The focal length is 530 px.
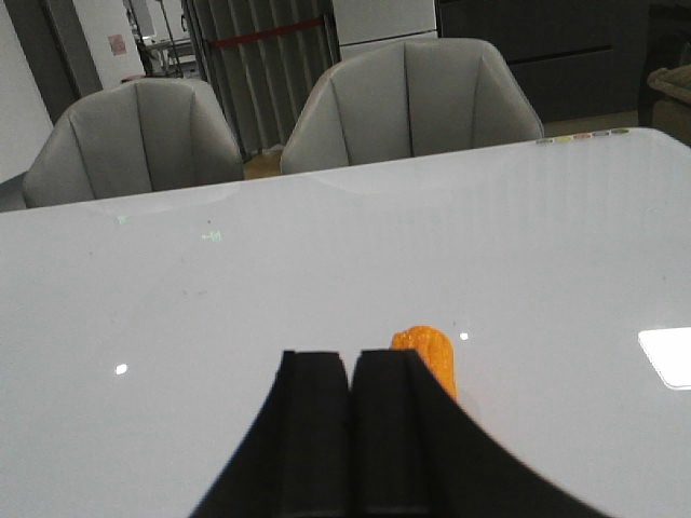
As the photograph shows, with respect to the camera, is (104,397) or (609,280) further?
(609,280)

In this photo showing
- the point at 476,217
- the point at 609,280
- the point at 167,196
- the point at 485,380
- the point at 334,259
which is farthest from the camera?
the point at 167,196

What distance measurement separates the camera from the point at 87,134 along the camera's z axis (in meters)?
1.18

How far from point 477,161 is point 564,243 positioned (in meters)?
0.30

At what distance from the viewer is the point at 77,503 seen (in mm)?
336

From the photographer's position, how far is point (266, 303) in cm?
52.8

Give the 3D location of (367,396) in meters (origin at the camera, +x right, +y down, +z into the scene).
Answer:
(0.005, 0.028, 0.099)

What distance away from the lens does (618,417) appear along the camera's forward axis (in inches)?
13.03

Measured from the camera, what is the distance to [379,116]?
3.306 ft

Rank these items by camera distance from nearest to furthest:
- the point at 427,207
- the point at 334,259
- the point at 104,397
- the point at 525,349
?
the point at 525,349 → the point at 104,397 → the point at 334,259 → the point at 427,207

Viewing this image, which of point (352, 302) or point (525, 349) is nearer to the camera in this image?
point (525, 349)

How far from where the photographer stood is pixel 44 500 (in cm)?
34.2

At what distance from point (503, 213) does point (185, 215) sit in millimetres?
468

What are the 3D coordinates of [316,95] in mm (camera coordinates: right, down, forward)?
(-48, -285, 1005)

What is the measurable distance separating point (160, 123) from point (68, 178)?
230 mm

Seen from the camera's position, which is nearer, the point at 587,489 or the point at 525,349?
the point at 587,489

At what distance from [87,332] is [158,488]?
0.25 meters

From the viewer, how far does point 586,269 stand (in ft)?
1.61

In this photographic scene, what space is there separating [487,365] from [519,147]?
547 millimetres

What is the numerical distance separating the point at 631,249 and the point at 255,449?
0.52 m

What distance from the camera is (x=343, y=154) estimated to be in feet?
3.33

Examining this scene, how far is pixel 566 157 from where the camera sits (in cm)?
77.3

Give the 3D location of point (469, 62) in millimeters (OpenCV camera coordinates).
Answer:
(225, -327, 947)
